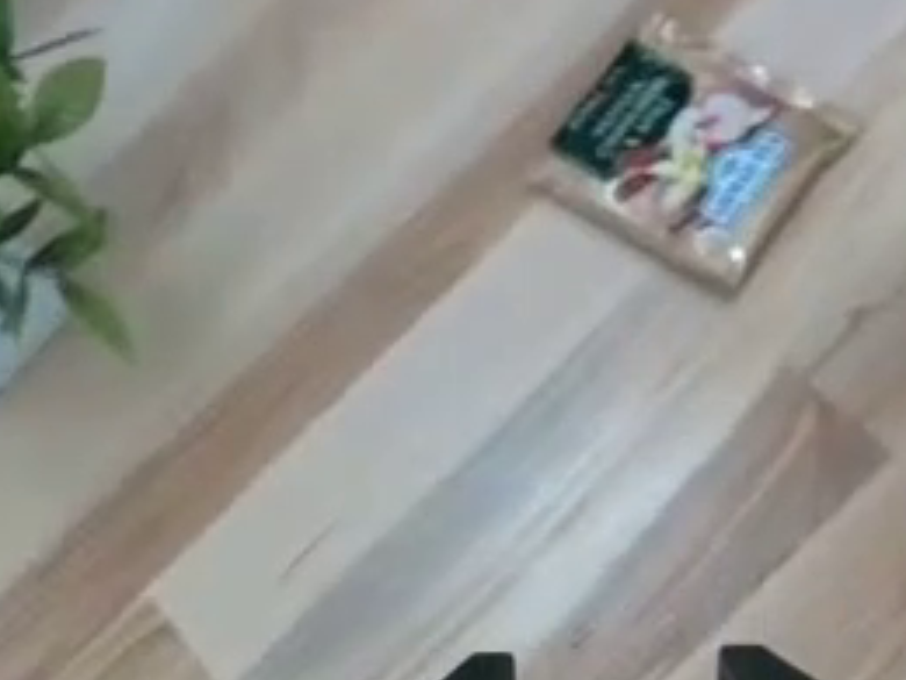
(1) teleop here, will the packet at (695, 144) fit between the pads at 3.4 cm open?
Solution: nope
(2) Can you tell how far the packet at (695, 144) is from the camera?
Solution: 33.2 cm
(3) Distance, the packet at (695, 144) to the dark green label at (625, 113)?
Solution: 2.5 cm
